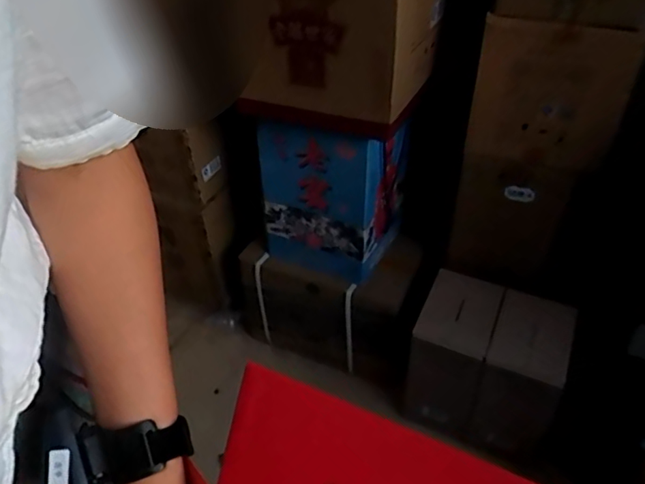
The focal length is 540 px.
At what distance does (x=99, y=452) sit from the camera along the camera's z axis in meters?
0.360

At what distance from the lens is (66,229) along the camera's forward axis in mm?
351

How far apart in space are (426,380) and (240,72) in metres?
0.814

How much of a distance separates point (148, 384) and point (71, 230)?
113 mm

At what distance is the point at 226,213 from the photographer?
143.9 cm

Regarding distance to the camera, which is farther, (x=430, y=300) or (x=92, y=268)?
(x=430, y=300)

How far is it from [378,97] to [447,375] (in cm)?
67.1

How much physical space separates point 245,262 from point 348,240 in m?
0.314

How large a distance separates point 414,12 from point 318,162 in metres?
0.411

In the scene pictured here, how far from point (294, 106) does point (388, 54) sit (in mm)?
261

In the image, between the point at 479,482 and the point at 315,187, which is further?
the point at 315,187

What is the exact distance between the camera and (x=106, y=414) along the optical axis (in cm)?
36.0

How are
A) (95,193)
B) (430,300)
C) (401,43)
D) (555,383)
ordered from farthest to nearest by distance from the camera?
(430,300), (555,383), (401,43), (95,193)

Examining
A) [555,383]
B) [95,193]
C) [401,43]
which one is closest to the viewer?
[95,193]

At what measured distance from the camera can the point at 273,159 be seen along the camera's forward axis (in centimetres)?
118.7

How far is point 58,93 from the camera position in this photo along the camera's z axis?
0.939 ft

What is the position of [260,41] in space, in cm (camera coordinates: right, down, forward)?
(-11.6, -37.3, 100.1)

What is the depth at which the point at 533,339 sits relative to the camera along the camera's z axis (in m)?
1.177

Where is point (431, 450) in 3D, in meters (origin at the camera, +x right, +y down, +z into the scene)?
(0.077, 0.148, 0.384)

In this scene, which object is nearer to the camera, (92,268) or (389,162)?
(92,268)

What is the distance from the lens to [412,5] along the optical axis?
2.702 ft

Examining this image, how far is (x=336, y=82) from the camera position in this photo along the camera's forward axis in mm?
942

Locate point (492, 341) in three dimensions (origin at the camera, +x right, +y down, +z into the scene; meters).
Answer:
(0.383, 0.223, 1.214)
